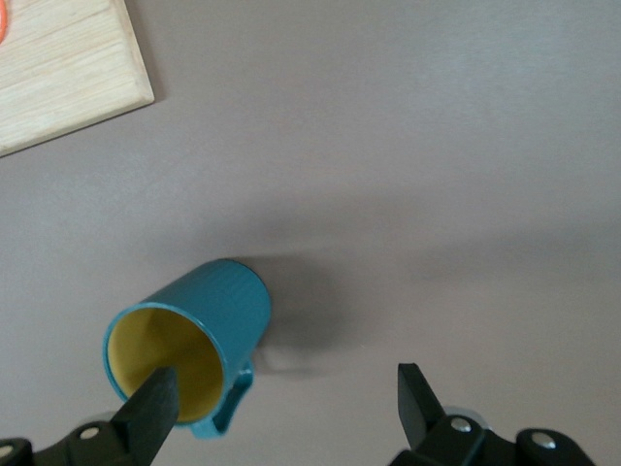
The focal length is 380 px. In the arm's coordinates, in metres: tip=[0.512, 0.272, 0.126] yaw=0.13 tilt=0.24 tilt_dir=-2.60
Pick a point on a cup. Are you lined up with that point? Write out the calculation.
Cup: pixel (201, 325)
Where the gripper would land: (333, 278)
Error right in the picture ≈ -0.055 m
Error up in the picture ≈ 0.004 m
Picture right, in the arm's axes = (cos(yaw), sin(yaw)) = (cos(0.13), sin(0.13)) = (0.992, 0.130)
Picture up, in the arm's axes = (-sin(yaw), cos(yaw)) = (-0.130, 0.992)
Move = error right × picture right + error up × picture up = -0.055 × (0.992, 0.130) + 0.004 × (-0.130, 0.992) = (-0.055, -0.003) m
Goal = tip + move = (0.512, 0.272) + (-0.055, -0.003) = (0.457, 0.269) m
Length of the move = √((-0.055)² + (-0.003)²) = 0.055 m
Lined up (within 0.02 m)? 0.055 ≥ 0.02, so no
